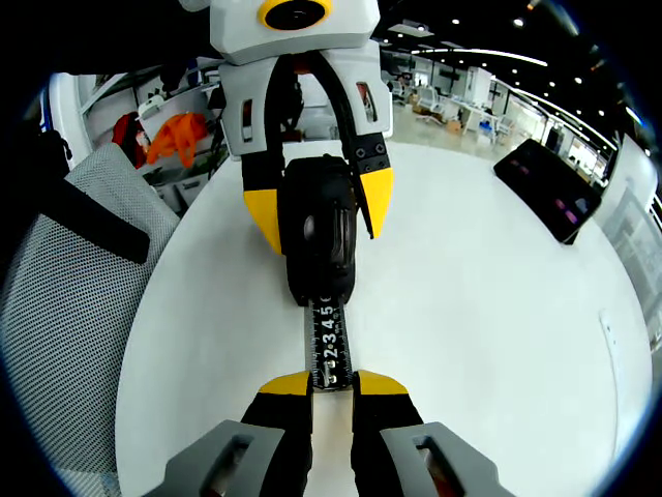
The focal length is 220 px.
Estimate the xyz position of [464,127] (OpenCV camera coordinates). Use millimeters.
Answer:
(2348, -2426, 2856)

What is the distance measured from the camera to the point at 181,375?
119mm

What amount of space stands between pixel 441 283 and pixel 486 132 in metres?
4.694

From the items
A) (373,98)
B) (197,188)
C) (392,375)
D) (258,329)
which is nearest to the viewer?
(373,98)

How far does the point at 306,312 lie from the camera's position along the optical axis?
159 mm

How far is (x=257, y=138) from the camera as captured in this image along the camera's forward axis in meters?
0.111

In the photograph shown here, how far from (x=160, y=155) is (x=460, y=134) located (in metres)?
4.070

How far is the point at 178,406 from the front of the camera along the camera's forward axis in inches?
4.03

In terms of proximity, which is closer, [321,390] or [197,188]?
[321,390]

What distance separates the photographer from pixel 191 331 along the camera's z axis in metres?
0.144

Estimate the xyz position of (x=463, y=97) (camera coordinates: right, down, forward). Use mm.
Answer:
(2832, -3604, 3113)

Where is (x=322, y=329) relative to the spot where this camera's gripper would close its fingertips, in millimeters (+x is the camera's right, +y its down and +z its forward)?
(-11, -20, 9)

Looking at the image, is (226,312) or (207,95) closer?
(226,312)

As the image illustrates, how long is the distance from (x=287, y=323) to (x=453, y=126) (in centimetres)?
414.3

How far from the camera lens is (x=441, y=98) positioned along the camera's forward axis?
9.667 feet

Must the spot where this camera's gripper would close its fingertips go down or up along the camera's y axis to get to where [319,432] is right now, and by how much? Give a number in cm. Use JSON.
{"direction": "down", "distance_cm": 4.0}

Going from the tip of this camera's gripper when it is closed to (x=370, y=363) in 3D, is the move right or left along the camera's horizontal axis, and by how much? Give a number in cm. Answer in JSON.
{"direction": "right", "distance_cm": 2.0}

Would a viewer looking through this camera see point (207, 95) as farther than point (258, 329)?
Yes

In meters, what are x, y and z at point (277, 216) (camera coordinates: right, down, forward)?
(-0.036, -0.029, 0.134)

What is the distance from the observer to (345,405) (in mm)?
115

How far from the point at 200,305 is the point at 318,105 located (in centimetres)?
118.0

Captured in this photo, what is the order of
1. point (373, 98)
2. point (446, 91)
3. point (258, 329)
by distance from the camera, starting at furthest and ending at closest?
point (446, 91) > point (258, 329) > point (373, 98)

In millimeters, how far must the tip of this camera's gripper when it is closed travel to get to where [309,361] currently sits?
22

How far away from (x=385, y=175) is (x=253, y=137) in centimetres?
8.4

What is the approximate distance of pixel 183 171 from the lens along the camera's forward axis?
3.800ft

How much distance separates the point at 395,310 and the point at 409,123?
3.712 metres

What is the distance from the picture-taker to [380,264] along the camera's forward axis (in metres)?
0.188
